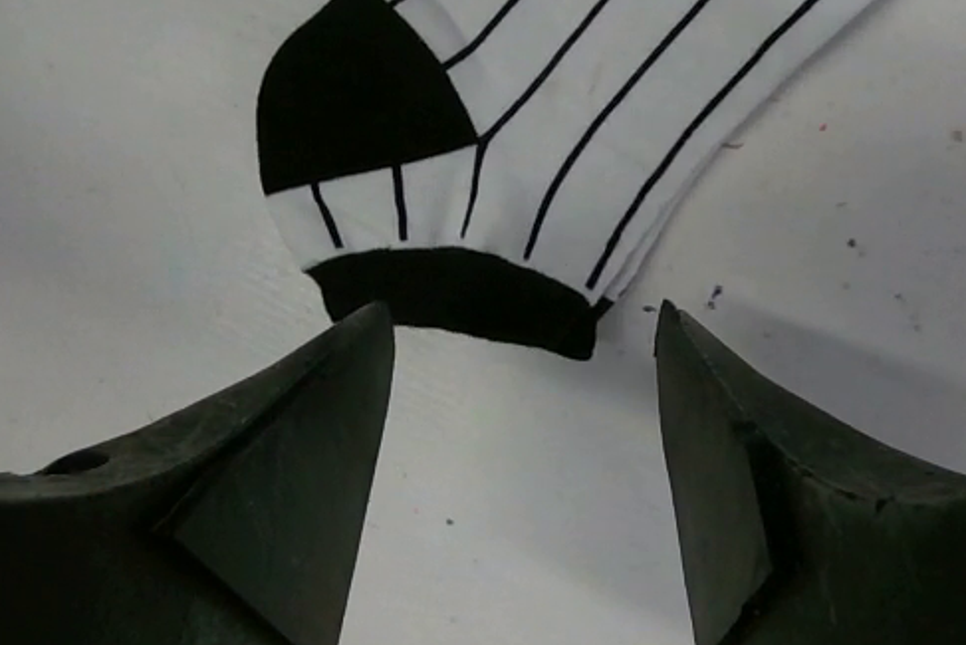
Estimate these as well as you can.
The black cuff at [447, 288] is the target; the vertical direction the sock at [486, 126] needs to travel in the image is down.
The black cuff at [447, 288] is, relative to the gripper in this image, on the left.
